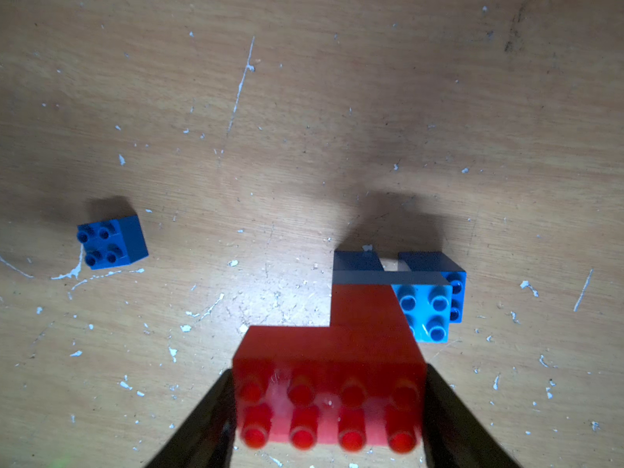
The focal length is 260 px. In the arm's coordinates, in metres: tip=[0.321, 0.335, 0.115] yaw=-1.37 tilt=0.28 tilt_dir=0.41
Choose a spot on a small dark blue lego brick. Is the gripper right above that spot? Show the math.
Small dark blue lego brick: pixel (113, 241)
Going straight down, the gripper lands at: (321, 381)
Gap right in the picture ≈ -0.152 m
Gap up in the picture ≈ 0.027 m
Picture right, in the arm's axes = (cos(yaw), sin(yaw)) = (cos(-1.37), sin(-1.37)) = (0.199, -0.980)
Picture up, in the arm's axes = (-sin(yaw), cos(yaw)) = (0.980, 0.199)
Move = gap right * picture right + gap up * picture up = -0.152 * (0.199, -0.980) + 0.027 * (0.980, 0.199) = (-0.004, 0.154) m
New position = tip + move = (0.321, 0.335) + (-0.004, 0.154) = (0.317, 0.489) m
Distance to move = sqrt((-0.004)^2 + 0.154^2) = 0.154 m
Lined up (within 0.02 m)? 0.154 >= 0.02, so no
